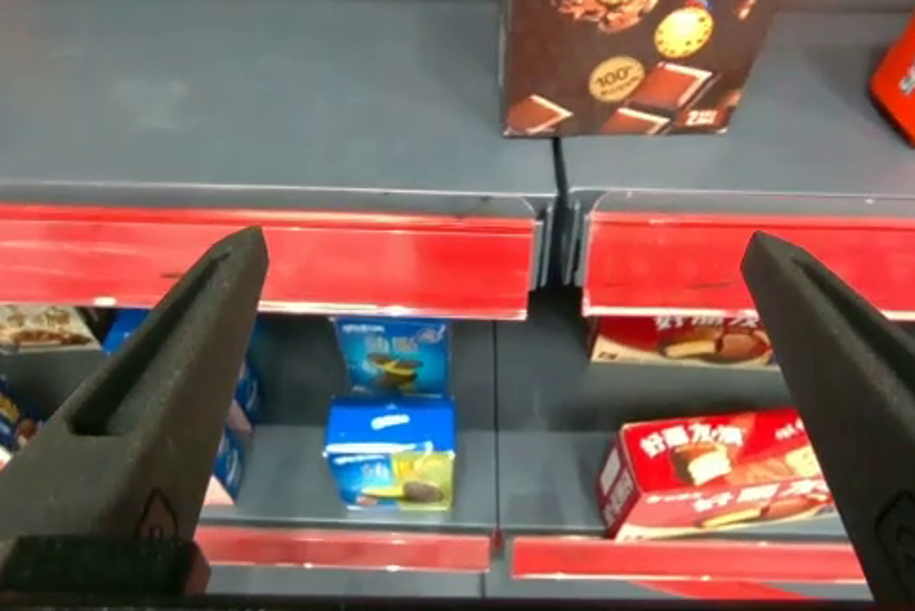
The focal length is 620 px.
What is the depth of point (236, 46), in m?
0.290
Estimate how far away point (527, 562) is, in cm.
56.4
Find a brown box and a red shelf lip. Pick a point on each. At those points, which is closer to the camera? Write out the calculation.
Brown box: pixel (643, 4), depth ≈ 20.5 cm
Red shelf lip: pixel (394, 265), depth ≈ 23.5 cm
Compare the depths: 20.5 < 23.5
Closer to the camera: brown box
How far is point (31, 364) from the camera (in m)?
0.630
